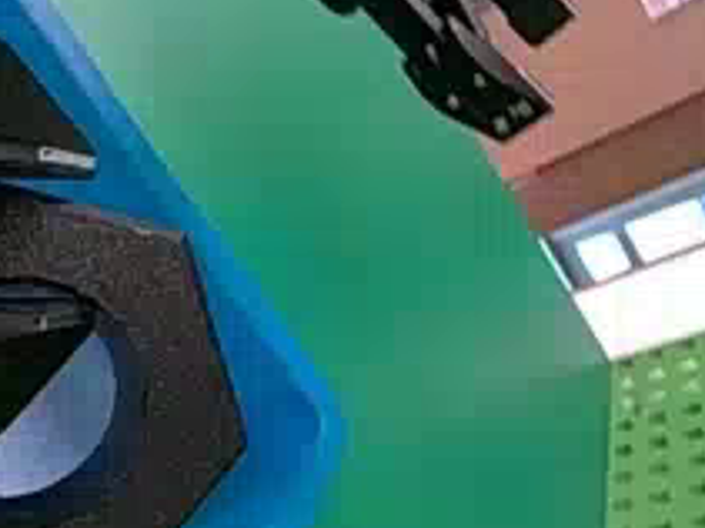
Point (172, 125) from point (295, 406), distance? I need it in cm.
27cm
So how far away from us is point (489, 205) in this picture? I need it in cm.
105cm
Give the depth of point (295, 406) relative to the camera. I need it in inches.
15in
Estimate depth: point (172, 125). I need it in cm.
55cm
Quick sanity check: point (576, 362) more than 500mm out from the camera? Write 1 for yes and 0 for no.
1
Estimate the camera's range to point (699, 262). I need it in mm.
1482mm
